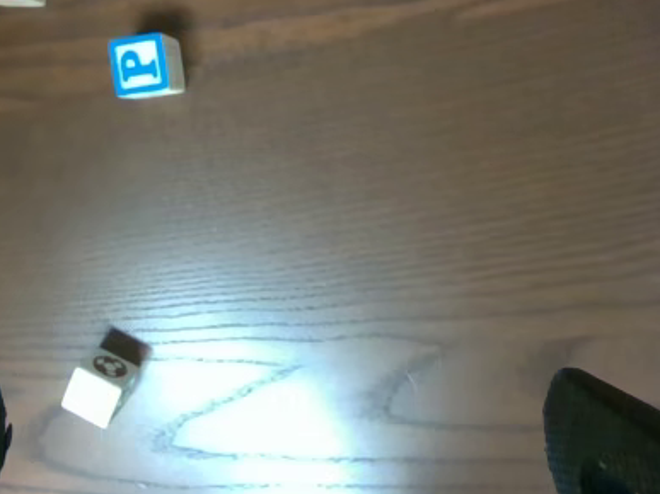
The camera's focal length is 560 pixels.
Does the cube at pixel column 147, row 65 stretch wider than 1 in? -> Yes
